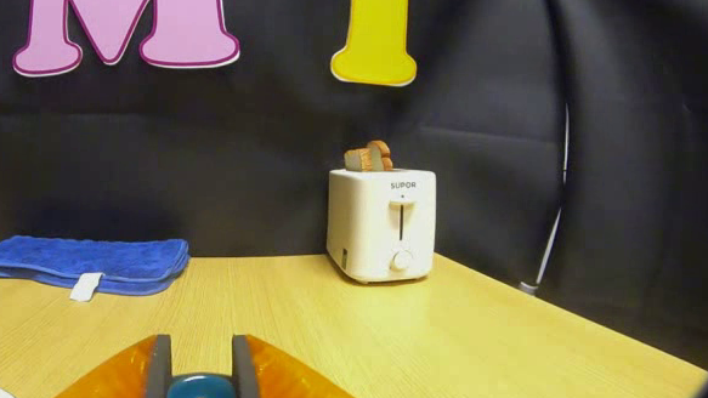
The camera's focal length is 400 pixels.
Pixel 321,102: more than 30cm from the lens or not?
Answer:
yes
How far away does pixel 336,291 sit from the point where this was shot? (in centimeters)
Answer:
51.6cm
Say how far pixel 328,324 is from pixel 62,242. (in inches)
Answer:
19.4in
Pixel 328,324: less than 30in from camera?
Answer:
yes
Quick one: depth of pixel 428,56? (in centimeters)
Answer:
65.1cm
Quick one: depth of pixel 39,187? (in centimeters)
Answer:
48.9cm
